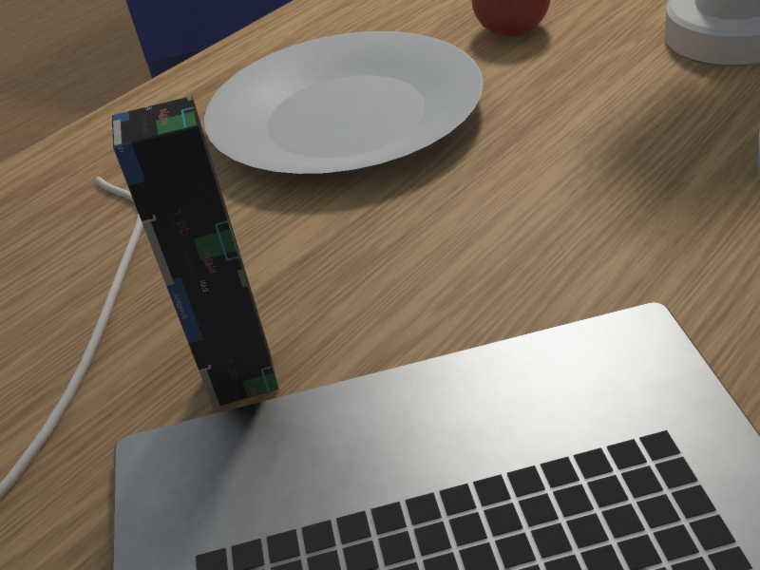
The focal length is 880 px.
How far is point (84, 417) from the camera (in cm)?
56.9
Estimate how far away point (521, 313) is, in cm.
58.9
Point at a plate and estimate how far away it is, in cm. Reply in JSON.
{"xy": [343, 102], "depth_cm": 83.2}
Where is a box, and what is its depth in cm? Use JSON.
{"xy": [195, 246], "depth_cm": 48.2}
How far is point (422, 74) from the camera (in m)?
0.843
